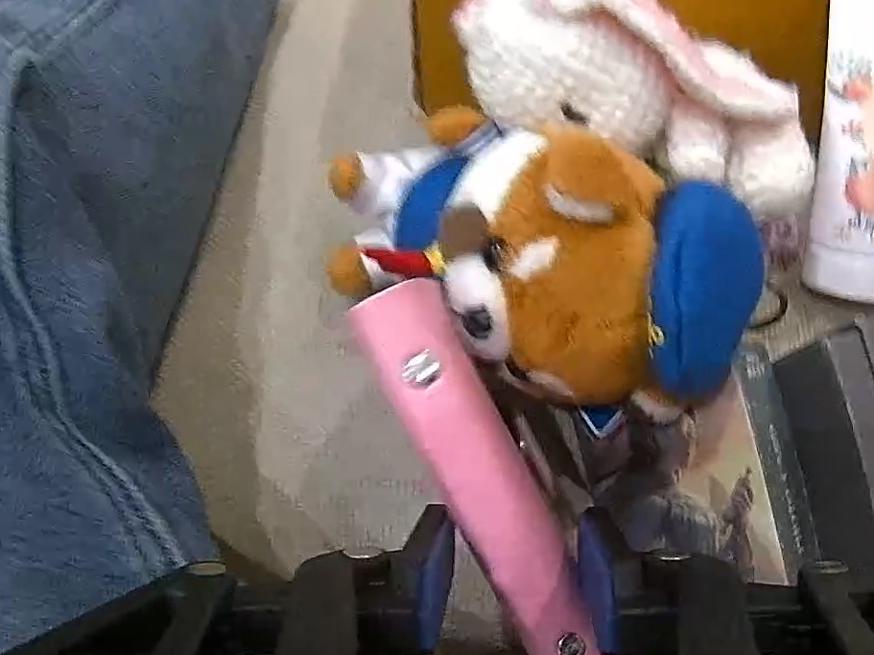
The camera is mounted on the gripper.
which way does the blue cap located at (706, 277) need to move to get to the white crochet rabbit? left or right?
Left
can you tell me if the white crochet rabbit is down or up from the blue cap located at (706, 277) in the picture?
Up
